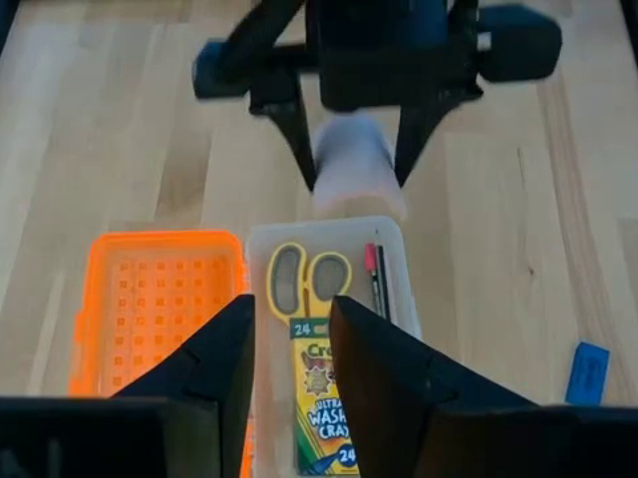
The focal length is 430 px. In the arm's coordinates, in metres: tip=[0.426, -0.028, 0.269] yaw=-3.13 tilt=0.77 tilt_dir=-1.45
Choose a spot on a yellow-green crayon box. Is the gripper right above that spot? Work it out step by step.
Yellow-green crayon box: pixel (320, 389)
Spot straight below the gripper: (305, 394)
Error right in the picture ≈ 0.011 m
Error up in the picture ≈ 0.004 m
Picture right, in the arm's axes = (cos(yaw), sin(yaw)) = (cos(-3.13), sin(-3.13)) = (-1.000, -0.012)
Picture up, in the arm's axes = (-sin(yaw), cos(yaw)) = (0.012, -1.000)
Move = error right × picture right + error up × picture up = 0.011 × (-1.000, -0.012) + 0.004 × (0.012, -1.000) = (-0.011, -0.004) m
New position = tip + move = (0.426, -0.028) + (-0.011, -0.004) = (0.415, -0.032) m
Distance to move = √((-0.011)² + (-0.004)²) = 0.012 m
Lined up (within 0.02 m)? 0.012 < 0.02, so yes
